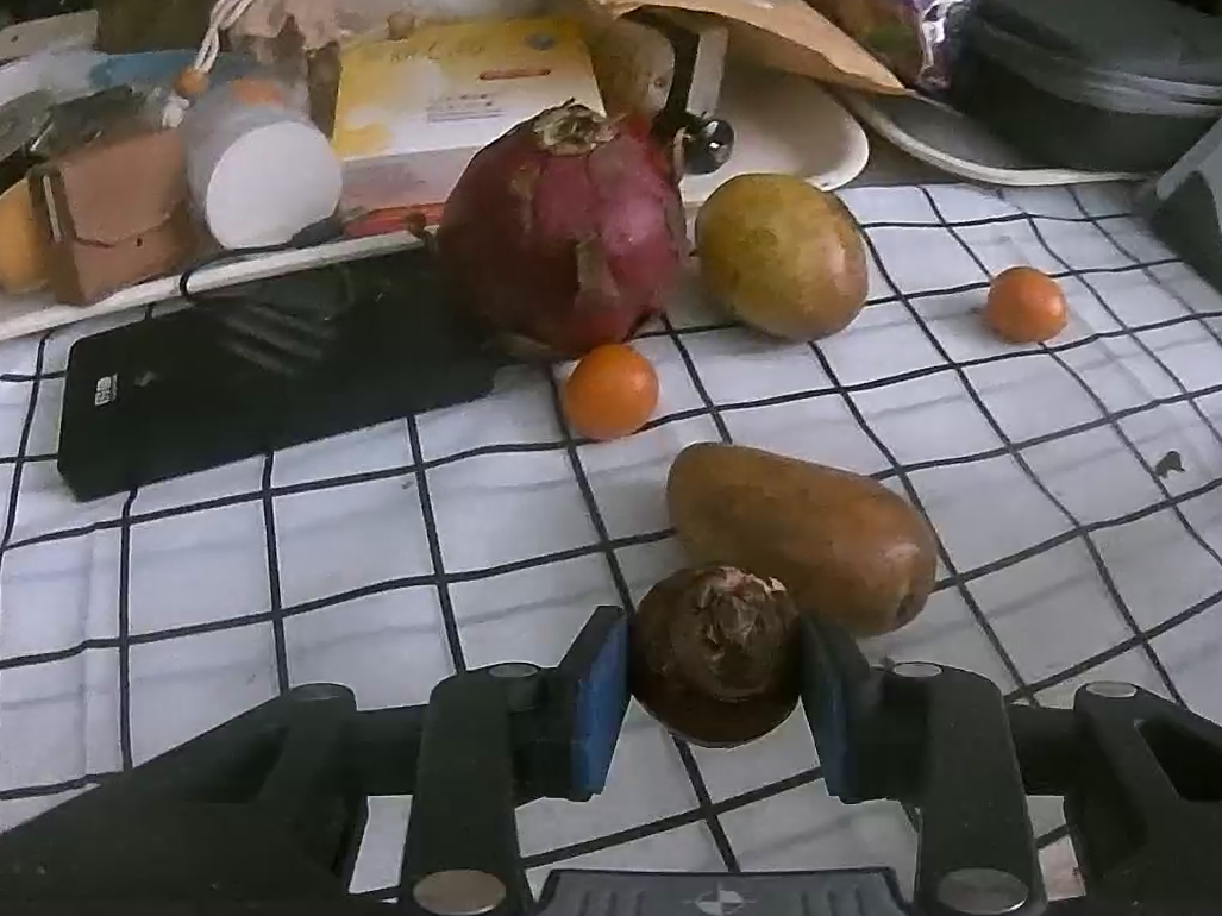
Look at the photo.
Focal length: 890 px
(1) With the gripper camera fixed, should the grey zip case at 1107,76 be shifted right or left to centre it horizontally? Format: JSON
Solution: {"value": "left"}
(2) In terms of the image's left and right, which way does the dark brown round fruit at 720,647 go to reach the checked cloth at 131,588? Format: JSON
Solution: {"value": "left"}
(3) On screen, must the grey zip case at 1107,76 move down or up to reach the brown oblong fruit at 803,534? Format: JSON
Solution: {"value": "down"}
(4) The yellow-green mango at 782,257 doesn't move. Which direction in the frame, up or down, does the grey zip case at 1107,76 have to travel to reach it? Format: JSON
Solution: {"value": "down"}
(5) Keeping the yellow-green mango at 782,257 where it is, which way must the checked cloth at 131,588 be moved to reach it, right or left? Format: JSON
Solution: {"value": "right"}
